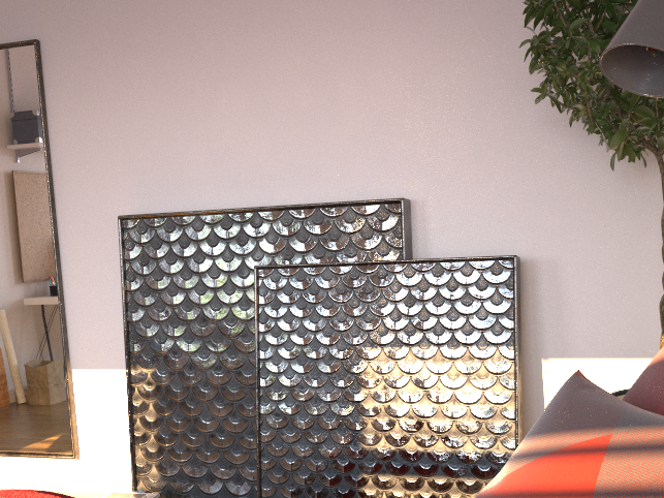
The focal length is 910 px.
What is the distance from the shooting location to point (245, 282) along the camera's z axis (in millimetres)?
3696

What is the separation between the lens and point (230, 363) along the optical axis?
3716mm

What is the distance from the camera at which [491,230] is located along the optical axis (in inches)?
136

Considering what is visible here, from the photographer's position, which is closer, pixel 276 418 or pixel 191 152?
pixel 276 418

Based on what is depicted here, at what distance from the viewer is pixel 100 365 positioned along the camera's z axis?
4069 millimetres

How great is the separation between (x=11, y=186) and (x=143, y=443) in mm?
1304

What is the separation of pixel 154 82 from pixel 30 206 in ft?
2.69

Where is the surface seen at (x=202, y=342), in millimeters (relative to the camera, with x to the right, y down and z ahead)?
(-532, 386, 3759)

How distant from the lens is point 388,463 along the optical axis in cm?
335

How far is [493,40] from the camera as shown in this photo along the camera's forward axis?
341cm

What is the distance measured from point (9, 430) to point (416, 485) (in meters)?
2.05

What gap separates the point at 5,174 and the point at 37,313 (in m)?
0.64

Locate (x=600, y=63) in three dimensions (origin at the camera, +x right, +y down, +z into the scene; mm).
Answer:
(574, -394, 1993)

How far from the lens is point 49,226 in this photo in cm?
410

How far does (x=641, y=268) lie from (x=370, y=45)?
51.6 inches

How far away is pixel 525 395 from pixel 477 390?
0.88 ft

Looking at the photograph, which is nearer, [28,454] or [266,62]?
[266,62]

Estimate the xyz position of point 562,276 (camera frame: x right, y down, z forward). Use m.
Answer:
(0.85, 0.10, 3.36)

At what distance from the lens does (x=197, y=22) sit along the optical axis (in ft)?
12.5

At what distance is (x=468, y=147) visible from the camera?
3.46 meters

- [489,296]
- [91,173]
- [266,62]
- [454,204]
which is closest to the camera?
[489,296]

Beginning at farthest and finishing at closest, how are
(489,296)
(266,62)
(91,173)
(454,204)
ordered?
(91,173) > (266,62) > (454,204) > (489,296)

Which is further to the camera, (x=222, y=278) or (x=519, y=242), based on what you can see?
(x=222, y=278)
